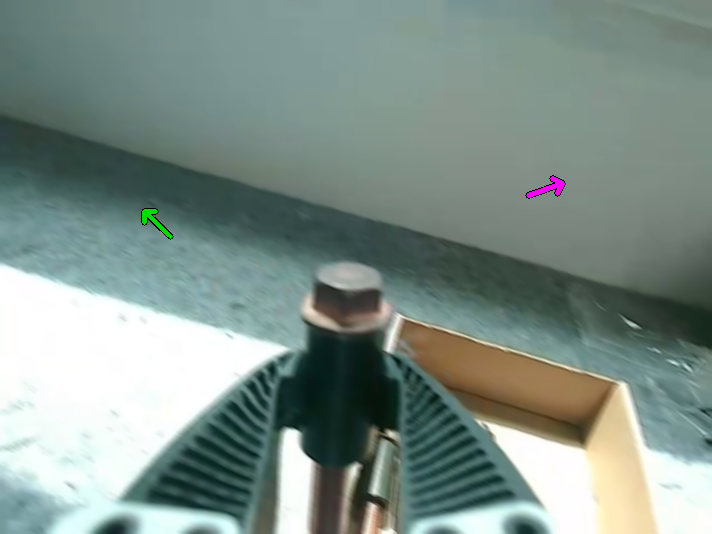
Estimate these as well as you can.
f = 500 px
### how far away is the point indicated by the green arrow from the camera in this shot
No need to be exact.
0.44 m

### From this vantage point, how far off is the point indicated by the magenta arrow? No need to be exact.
0.46 m

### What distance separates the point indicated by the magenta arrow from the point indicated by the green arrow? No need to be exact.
0.38 m

